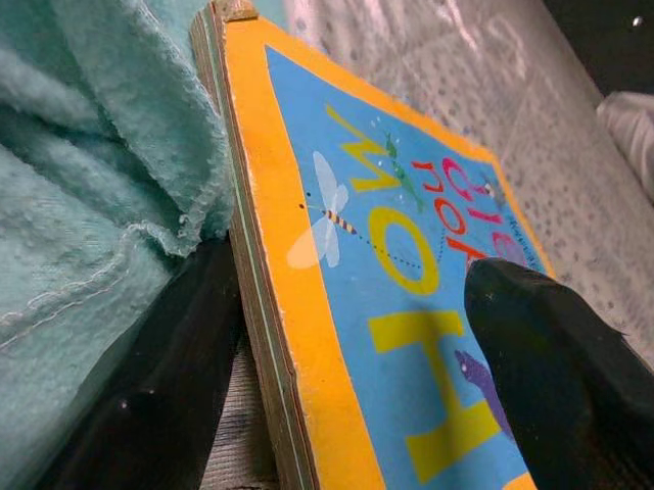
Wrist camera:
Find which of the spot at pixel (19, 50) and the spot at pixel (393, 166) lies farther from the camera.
spot at pixel (393, 166)

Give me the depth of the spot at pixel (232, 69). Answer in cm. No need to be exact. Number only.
10

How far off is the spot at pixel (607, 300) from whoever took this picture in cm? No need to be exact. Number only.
30

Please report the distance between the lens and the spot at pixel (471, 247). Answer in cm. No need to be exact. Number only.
16

